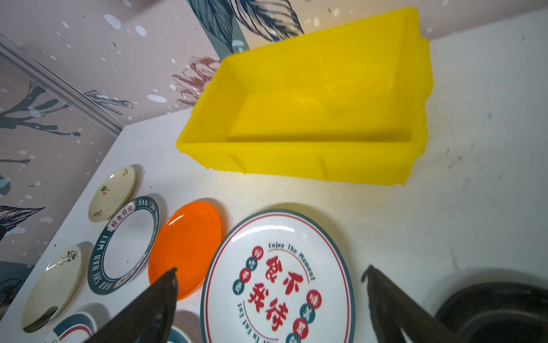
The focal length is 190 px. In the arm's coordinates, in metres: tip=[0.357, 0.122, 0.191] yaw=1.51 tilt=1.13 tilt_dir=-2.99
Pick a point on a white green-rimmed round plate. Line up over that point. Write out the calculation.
White green-rimmed round plate: at (278, 294)
Spot straight below the gripper: (331, 302)
Gap right in the picture: about -0.068 m
Gap up in the picture: about 0.008 m
Picture right, in the arm's axes = (cos(yaw), sin(yaw)) = (cos(1.51), sin(1.51)) = (0.061, 0.998)
Picture up, in the arm's axes = (-sin(yaw), cos(yaw)) = (-0.998, 0.061)
Move = gap right * picture right + gap up * picture up = -0.068 * (0.061, 0.998) + 0.008 * (-0.998, 0.061) = (-0.012, -0.067) m
Goal = tip + move = (0.357, 0.122) + (-0.012, -0.067) = (0.345, 0.055) m
Distance to move = sqrt((-0.012)^2 + (-0.067)^2) = 0.068 m
Lined up before moving (within 0.02 m)? 0.068 >= 0.02, so no
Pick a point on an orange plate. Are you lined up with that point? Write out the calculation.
Orange plate: at (187, 242)
Spot straight below the gripper: (331, 302)
Gap right in the picture: about -0.240 m
Gap up in the picture: about 0.086 m
Picture right, in the arm's axes = (cos(yaw), sin(yaw)) = (cos(1.51), sin(1.51)) = (0.061, 0.998)
Picture up, in the arm's axes = (-sin(yaw), cos(yaw)) = (-0.998, 0.061)
Move = gap right * picture right + gap up * picture up = -0.240 * (0.061, 0.998) + 0.086 * (-0.998, 0.061) = (-0.100, -0.234) m
Goal = tip + move = (0.357, 0.122) + (-0.100, -0.234) = (0.257, -0.112) m
Distance to move = sqrt((-0.100)^2 + (-0.234)^2) = 0.254 m
Lined up (within 0.02 m)? 0.254 >= 0.02, so no
